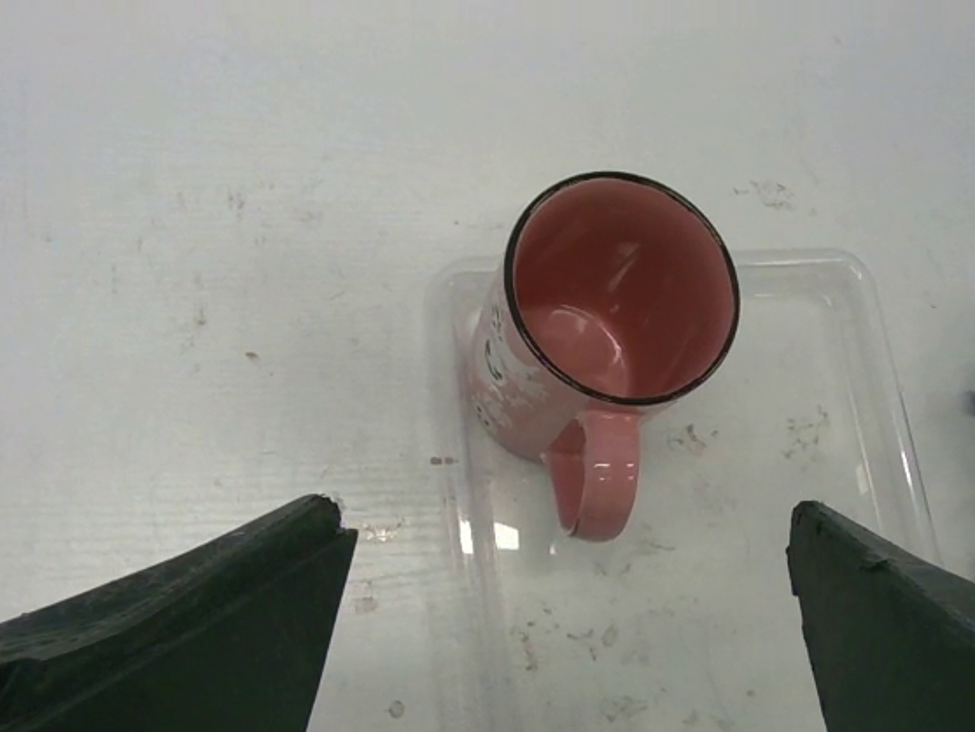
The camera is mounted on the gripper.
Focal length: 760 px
[request] If the rule is 'grab the pink mug unless it is closer to the camera than the handle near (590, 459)', should the pink mug be grabbed?
[reply] yes
[request] If the two objects were actually the same size, which would look bigger in the image, the pink mug or the handle?
[reply] the handle
